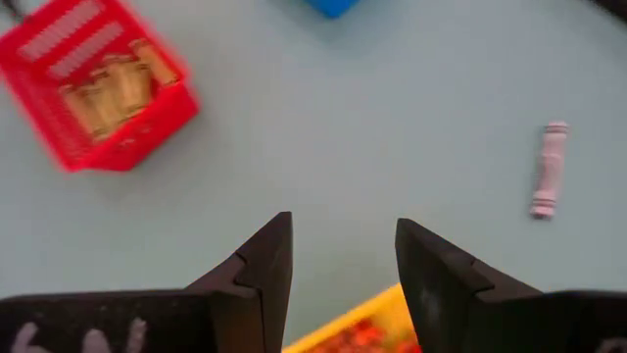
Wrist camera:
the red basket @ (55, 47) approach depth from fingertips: 203 millimetres
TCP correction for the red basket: 241 millimetres to the left, then 66 millimetres up
